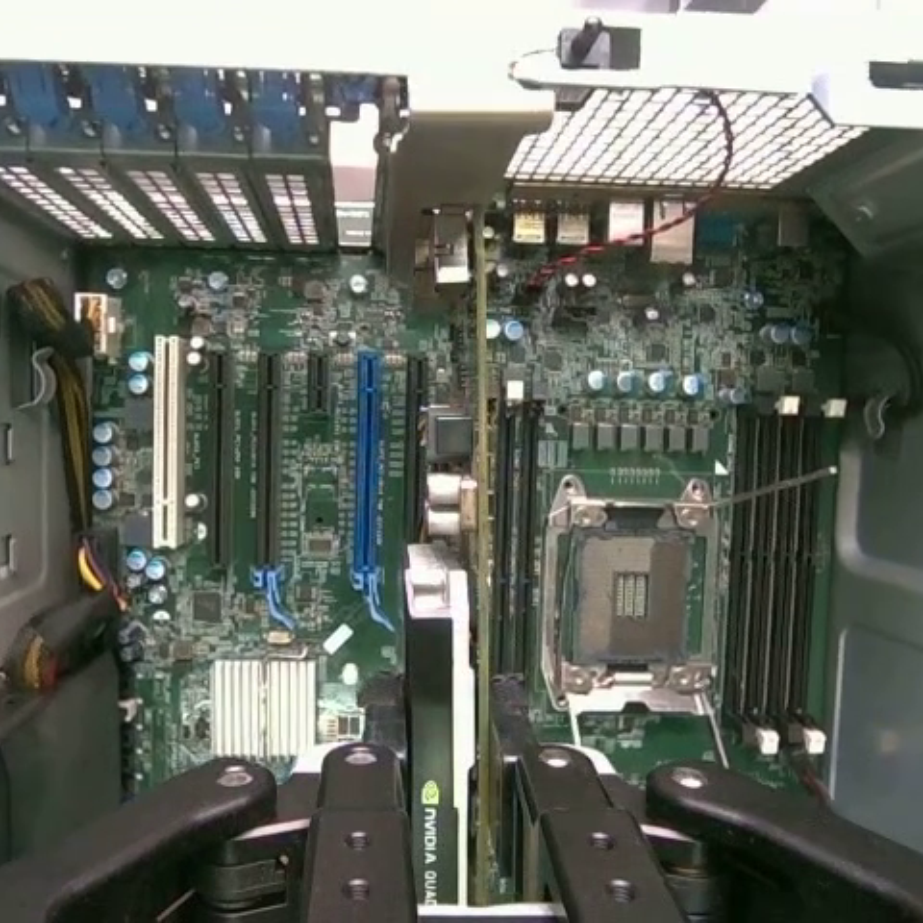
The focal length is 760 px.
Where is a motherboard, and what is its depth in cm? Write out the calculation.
Pixel: (281, 408)
Edges: (92, 501), (829, 495)
Span in pixels = sqrt((829 - 92)^2 + (501 - 495)^2) = 737 px
Physical span: about 31.6 cm
Depth = focal length * physical span / span in pixels = 760 * 31.6 / 737 = 32.6 cm
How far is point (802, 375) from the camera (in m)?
0.326
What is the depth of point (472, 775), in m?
0.128
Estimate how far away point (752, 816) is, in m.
0.091
